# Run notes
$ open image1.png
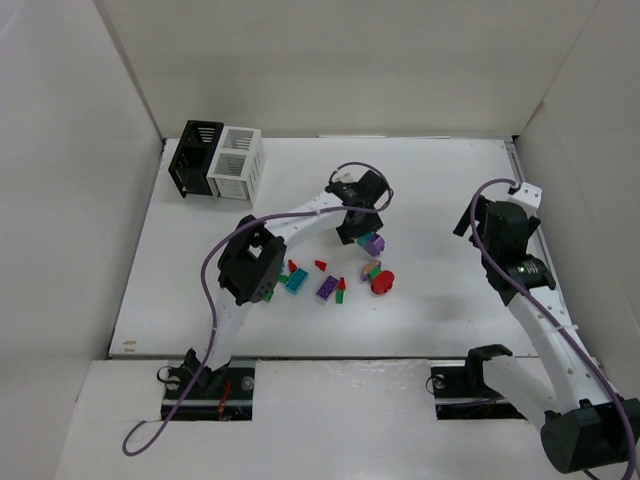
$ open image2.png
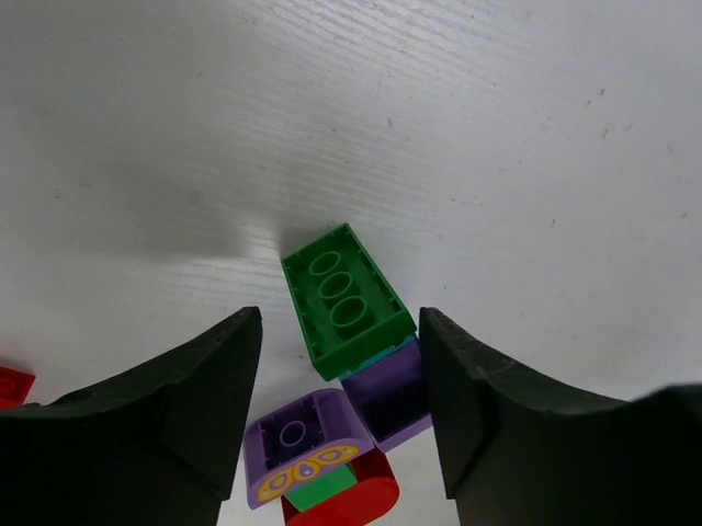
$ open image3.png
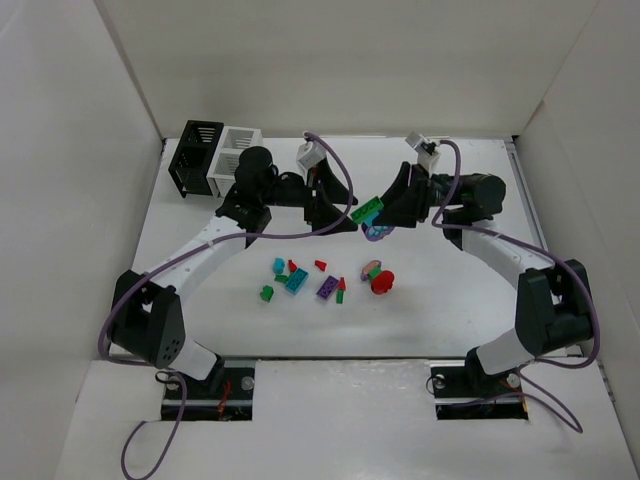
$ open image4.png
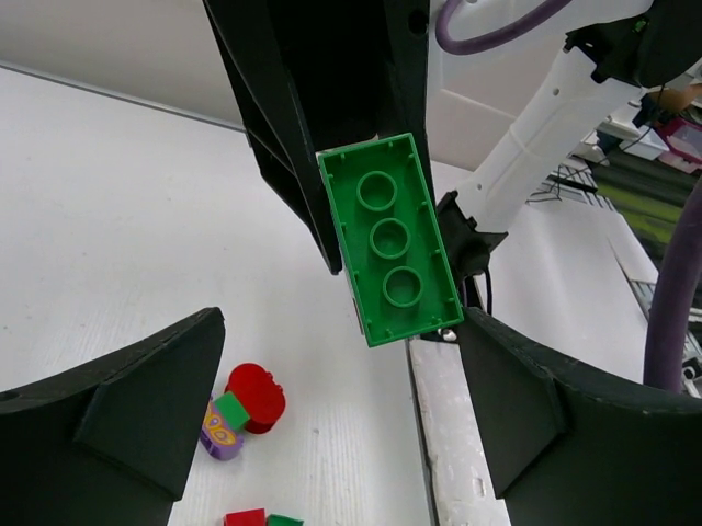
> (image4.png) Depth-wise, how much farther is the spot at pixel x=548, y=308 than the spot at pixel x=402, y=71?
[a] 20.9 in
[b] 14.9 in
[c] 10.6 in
a
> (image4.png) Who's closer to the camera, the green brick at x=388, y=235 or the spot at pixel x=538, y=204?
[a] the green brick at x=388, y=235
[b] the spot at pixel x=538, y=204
a
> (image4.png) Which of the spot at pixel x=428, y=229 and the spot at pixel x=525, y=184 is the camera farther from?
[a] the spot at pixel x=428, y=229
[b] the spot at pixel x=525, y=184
b
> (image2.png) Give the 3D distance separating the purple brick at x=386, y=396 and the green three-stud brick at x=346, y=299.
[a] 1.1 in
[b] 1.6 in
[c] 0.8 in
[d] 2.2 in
b
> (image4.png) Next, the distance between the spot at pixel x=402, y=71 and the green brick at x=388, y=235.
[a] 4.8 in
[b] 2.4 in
b
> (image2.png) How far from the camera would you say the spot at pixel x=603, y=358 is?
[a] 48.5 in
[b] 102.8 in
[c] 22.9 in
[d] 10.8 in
d
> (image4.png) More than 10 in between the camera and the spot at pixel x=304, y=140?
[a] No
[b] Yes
a
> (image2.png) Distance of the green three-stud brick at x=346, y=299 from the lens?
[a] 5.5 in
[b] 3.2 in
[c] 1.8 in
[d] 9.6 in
a
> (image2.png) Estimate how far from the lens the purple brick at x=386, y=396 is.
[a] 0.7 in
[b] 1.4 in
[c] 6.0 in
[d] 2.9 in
c
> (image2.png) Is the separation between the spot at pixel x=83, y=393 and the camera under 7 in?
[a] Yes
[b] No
a
